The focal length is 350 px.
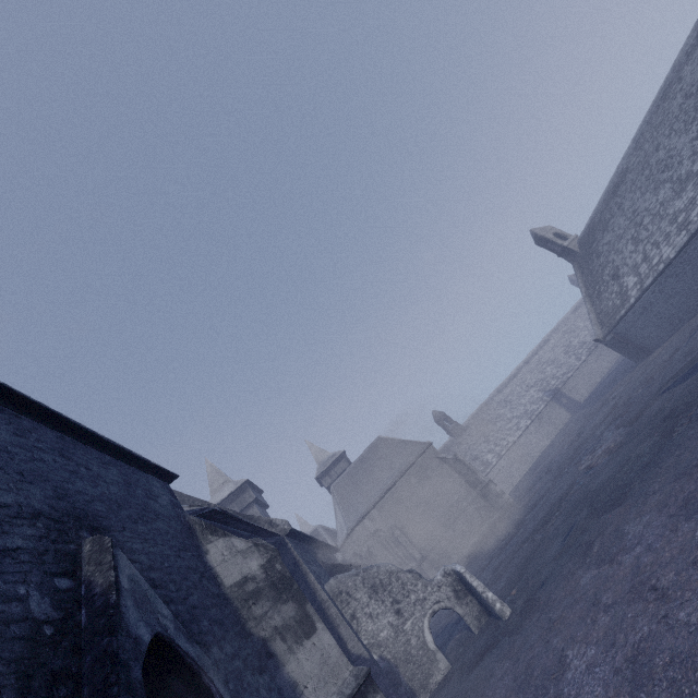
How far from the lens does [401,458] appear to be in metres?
31.1

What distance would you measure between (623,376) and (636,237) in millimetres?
11202

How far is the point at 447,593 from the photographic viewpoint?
12578 mm

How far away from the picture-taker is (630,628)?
18.0 feet

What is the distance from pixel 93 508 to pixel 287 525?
1081 cm

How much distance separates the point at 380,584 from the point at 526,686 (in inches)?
275

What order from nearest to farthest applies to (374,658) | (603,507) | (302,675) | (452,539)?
(302,675) < (603,507) < (374,658) < (452,539)

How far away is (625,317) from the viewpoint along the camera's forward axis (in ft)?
79.7

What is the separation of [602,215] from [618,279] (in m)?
5.65

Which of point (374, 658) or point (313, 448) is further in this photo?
point (313, 448)

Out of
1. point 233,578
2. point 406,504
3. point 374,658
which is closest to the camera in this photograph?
point 233,578

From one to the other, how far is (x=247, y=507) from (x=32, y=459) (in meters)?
25.6

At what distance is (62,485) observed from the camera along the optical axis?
169 inches

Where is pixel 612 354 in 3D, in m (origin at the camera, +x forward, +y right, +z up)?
(45.28, 34.17, -0.78)

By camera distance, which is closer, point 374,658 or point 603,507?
point 603,507

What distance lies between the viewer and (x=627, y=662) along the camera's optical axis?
5.02 m

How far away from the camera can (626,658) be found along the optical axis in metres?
5.10

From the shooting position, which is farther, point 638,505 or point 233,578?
point 638,505

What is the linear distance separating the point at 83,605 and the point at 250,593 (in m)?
3.68

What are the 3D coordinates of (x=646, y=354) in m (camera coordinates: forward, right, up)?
(24.47, 20.84, -0.42)

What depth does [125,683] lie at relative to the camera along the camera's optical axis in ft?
8.87

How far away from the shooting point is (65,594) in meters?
3.18

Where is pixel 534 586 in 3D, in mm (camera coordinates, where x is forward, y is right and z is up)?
(10453, 5570, -7105)
